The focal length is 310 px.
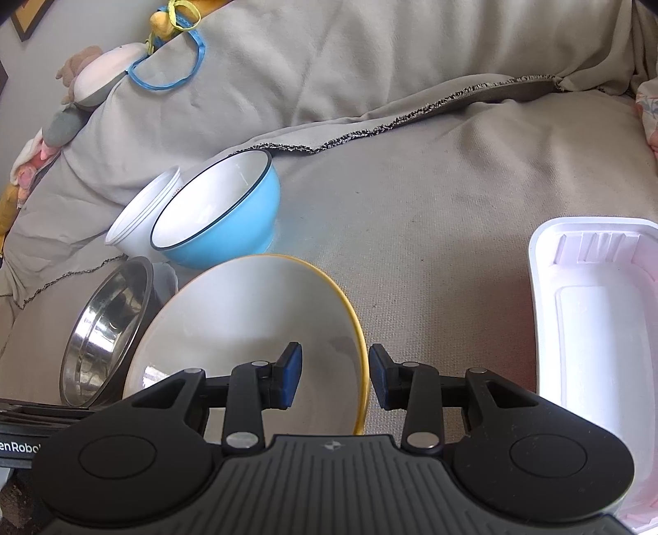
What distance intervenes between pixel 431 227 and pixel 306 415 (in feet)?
0.533

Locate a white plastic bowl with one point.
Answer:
[140, 214]

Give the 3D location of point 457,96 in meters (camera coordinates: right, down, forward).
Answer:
(0.151, -0.222, 0.304)

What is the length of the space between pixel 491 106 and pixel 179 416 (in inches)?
15.43

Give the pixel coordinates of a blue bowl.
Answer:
(222, 214)

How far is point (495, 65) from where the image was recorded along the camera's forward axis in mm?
327

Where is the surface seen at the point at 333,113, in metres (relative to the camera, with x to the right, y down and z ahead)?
(0.000, -0.259, 0.435)

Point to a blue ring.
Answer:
(165, 70)

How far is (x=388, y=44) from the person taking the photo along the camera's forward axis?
341mm

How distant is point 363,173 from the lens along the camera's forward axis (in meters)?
0.308

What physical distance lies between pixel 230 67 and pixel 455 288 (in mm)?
453

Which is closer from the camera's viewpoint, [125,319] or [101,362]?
[101,362]

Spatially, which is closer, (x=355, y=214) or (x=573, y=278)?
(x=573, y=278)

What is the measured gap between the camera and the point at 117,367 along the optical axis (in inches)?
6.88

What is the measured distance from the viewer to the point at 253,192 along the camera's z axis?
22.7 cm

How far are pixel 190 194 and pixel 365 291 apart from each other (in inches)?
8.96

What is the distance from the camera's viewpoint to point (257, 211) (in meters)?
0.238

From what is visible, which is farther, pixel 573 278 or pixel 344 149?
pixel 344 149

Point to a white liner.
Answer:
(596,329)

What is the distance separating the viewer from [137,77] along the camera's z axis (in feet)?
1.255

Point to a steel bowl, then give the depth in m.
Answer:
[107, 329], 0.283 m

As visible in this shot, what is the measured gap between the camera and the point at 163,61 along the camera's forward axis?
36.9cm
